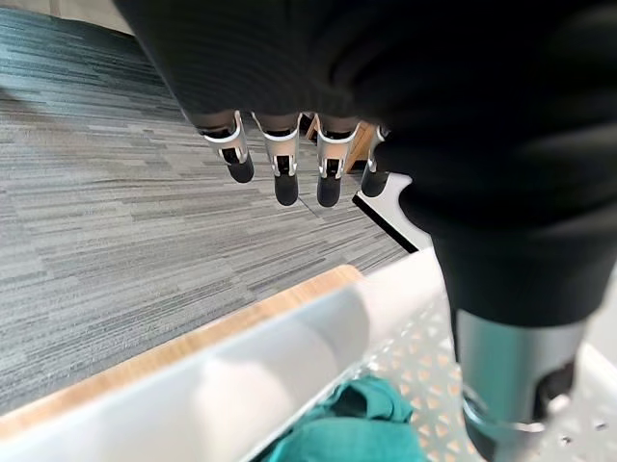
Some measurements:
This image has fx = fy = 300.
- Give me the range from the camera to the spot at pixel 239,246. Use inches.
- 34.4 in
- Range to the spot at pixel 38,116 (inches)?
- 35.0 in
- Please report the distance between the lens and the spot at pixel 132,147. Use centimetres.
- 94.0 cm
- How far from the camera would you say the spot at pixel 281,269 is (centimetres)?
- 88.3 cm
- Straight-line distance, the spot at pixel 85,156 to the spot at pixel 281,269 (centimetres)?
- 65.4 cm
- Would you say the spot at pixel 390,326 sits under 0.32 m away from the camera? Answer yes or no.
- Yes
